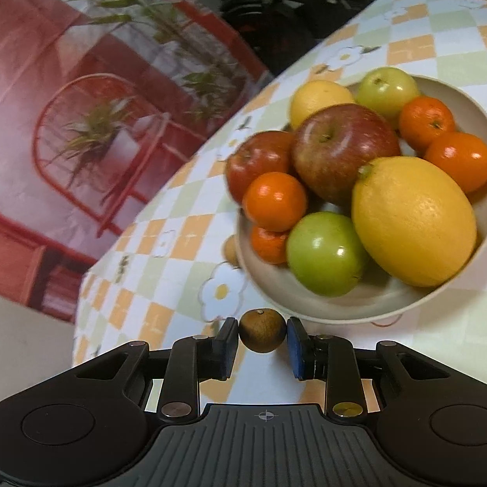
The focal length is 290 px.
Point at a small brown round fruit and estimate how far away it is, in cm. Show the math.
Location: (262, 331)
Edge pixels: (262, 308), (262, 353)
Size in the image = 353 − 308 = 45 px
Physical size ≈ 2.1 cm
Depth = focal length × physical size ÷ size in the image = 290 × 2.1 ÷ 45 = 13.5 cm
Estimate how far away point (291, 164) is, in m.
0.18
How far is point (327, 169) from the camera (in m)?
0.14
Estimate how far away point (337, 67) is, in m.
0.28
